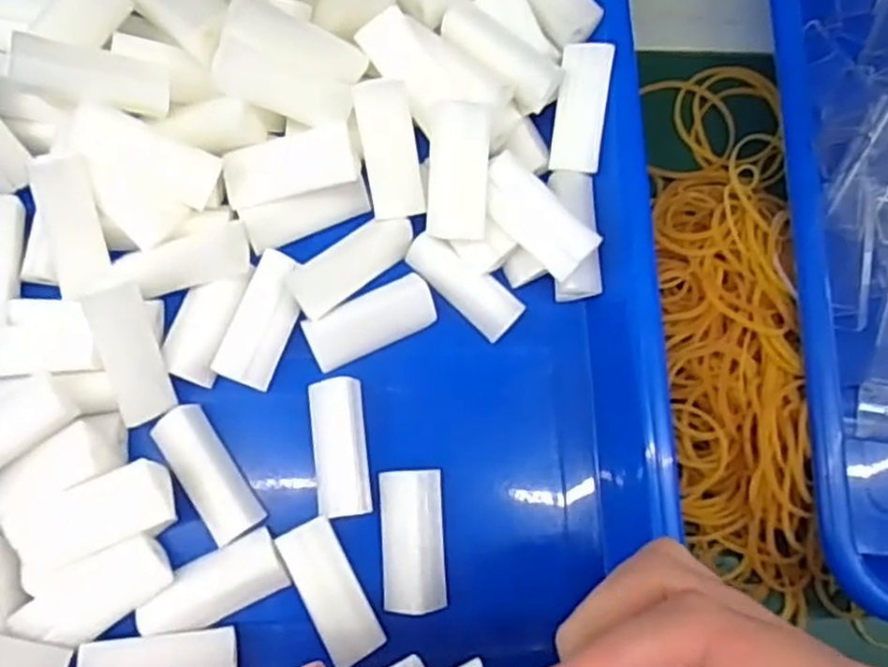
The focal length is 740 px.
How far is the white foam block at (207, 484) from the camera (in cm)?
24.4
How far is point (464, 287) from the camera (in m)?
0.260
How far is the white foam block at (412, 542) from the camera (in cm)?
24.7
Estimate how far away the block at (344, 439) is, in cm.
24.8
